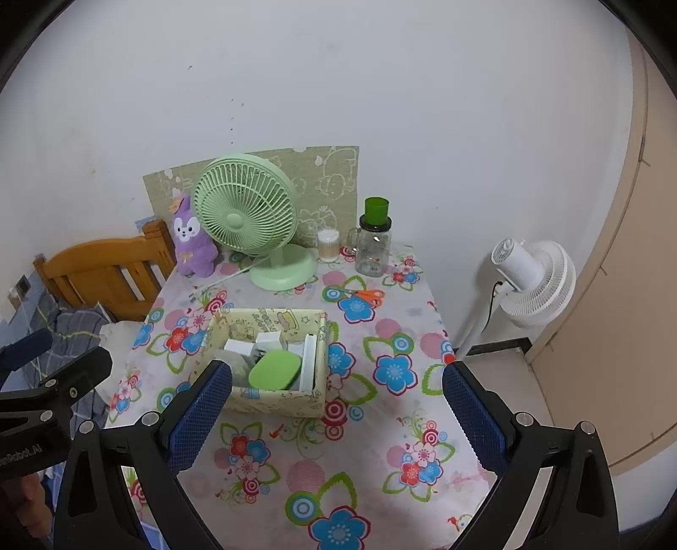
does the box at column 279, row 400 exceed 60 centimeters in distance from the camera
No.
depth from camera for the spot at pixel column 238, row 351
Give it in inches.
About 16.4 inches.
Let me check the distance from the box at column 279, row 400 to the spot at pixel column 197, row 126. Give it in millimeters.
About 620 millimeters.
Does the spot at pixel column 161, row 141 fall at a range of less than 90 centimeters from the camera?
Yes.
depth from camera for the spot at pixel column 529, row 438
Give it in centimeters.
About 5.2 centimeters.
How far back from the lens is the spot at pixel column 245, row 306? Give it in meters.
About 0.566 meters.
